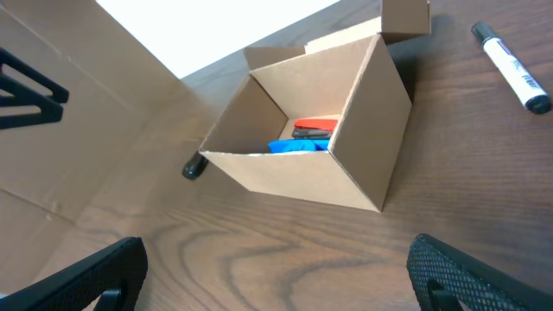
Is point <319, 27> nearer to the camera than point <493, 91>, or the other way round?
point <493, 91>
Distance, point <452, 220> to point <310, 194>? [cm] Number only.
13.0
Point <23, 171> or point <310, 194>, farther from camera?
point <23, 171>
